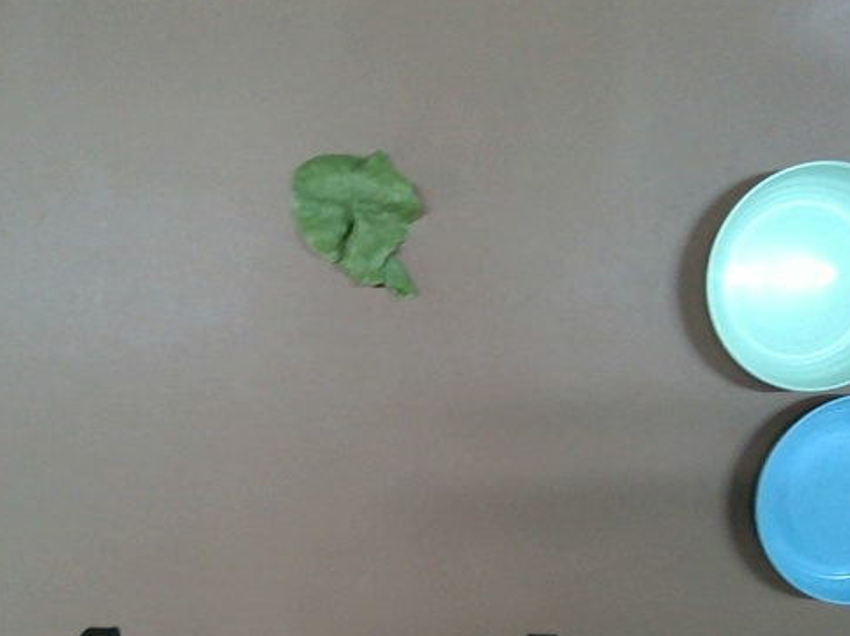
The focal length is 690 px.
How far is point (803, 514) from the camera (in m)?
0.63
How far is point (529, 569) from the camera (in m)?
0.64
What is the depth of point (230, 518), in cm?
62.5
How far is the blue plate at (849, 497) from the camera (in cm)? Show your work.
Physical size: about 19.1 cm
Edge pixels: (840, 398), (840, 603)
Apparent size = 603 - 398 = 205 px
Distance from the camera = focal length * physical size / apparent size = 690 * 19.1 / 205 = 64.3 cm
